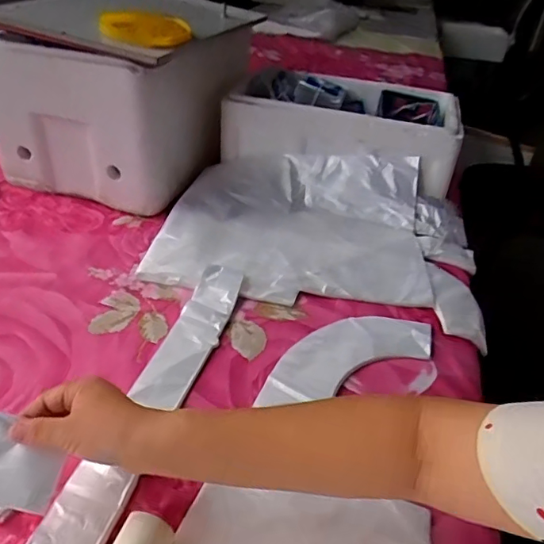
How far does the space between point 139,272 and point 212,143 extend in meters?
0.292

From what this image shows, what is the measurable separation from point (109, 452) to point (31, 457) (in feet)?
0.203

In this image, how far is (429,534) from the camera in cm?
41.8

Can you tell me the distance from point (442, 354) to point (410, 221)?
0.273 meters

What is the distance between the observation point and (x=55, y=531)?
40.8 cm

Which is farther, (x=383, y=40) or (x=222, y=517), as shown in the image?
(x=383, y=40)

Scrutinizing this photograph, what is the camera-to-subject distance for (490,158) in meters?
2.234

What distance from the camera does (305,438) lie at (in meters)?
0.369

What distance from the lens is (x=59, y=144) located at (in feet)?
2.524

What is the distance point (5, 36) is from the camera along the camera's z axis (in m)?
0.682

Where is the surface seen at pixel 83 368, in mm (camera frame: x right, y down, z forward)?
(-207, 106, 562)

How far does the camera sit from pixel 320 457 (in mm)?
370

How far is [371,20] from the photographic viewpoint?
261.1 centimetres

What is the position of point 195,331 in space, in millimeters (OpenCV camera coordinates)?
(-90, 70, 603)

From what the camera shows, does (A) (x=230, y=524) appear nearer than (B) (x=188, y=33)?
Yes

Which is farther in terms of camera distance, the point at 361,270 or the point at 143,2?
the point at 143,2

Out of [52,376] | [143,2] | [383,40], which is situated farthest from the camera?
[383,40]

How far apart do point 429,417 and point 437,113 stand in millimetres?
796

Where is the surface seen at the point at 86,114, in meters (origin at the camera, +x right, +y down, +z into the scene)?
(-0.258, -0.219, 0.712)

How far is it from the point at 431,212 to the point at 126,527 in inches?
24.90

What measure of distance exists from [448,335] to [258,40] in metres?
1.506

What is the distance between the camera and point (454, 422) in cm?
34.9

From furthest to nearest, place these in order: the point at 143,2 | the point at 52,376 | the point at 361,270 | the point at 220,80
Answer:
the point at 143,2, the point at 220,80, the point at 361,270, the point at 52,376
